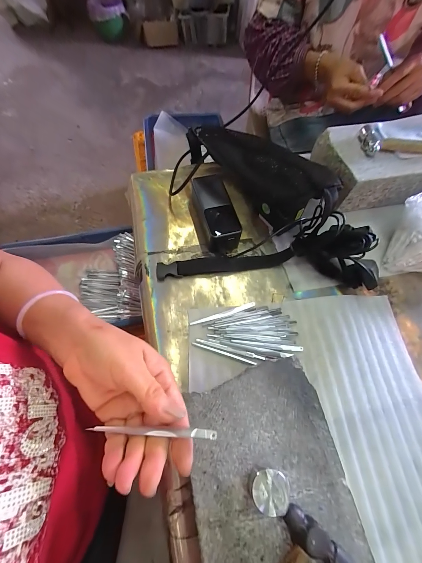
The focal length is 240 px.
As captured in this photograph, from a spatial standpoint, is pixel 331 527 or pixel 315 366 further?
pixel 315 366

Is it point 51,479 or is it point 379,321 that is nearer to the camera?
point 51,479

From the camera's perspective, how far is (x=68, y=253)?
694 millimetres

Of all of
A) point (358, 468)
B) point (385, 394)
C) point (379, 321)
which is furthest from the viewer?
point (379, 321)

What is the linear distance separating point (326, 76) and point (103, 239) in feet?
2.203

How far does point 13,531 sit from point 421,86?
843 millimetres

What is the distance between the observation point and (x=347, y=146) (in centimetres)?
43.2

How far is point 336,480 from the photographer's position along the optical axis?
9.31 inches

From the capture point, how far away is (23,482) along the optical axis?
7.17 inches

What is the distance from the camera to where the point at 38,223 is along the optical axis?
3.580ft

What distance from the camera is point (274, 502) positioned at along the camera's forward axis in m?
0.212

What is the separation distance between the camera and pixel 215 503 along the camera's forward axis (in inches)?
8.90

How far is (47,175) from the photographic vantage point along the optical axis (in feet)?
4.121

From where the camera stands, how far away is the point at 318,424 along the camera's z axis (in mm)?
257

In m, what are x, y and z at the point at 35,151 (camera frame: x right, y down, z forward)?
(-0.995, -0.737, 1.353)

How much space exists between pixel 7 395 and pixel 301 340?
1.082ft

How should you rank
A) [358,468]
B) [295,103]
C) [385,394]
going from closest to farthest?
1. [358,468]
2. [385,394]
3. [295,103]

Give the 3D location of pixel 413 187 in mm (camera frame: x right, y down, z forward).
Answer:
(372, -172, 438)

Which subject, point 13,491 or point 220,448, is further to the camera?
point 220,448

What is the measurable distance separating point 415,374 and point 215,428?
0.300 meters

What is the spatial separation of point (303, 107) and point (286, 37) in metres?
0.181

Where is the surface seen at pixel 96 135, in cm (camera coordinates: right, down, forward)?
(-68.5, -87.3, 142.4)

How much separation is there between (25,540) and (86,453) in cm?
13.6
